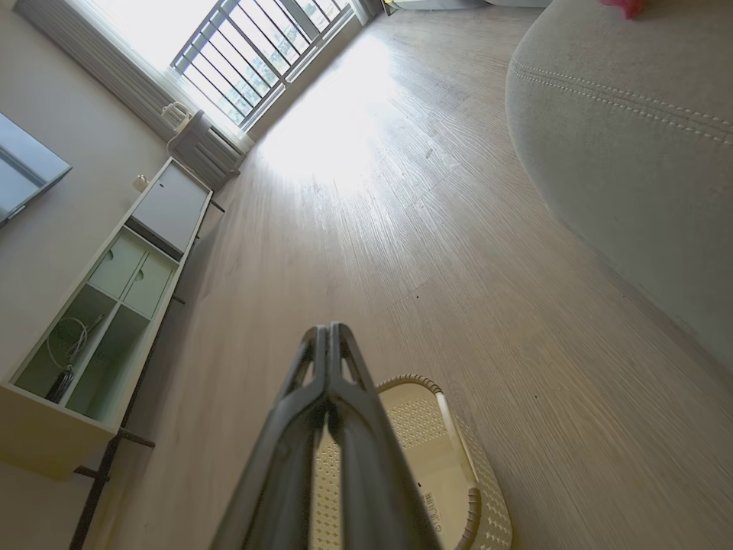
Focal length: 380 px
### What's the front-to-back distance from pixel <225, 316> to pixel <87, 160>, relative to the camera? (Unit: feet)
About 3 ft.

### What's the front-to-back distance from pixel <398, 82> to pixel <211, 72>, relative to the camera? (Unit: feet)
About 5 ft.

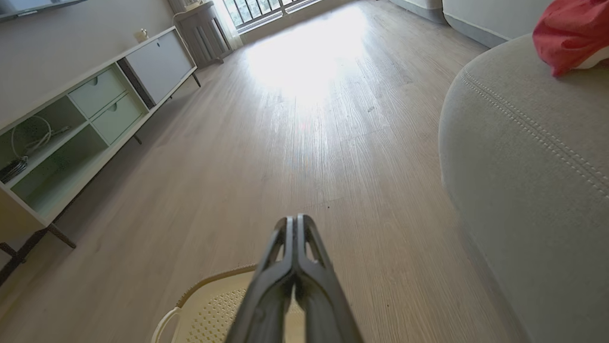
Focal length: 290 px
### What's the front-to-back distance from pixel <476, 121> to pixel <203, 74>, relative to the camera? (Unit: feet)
About 9 ft.

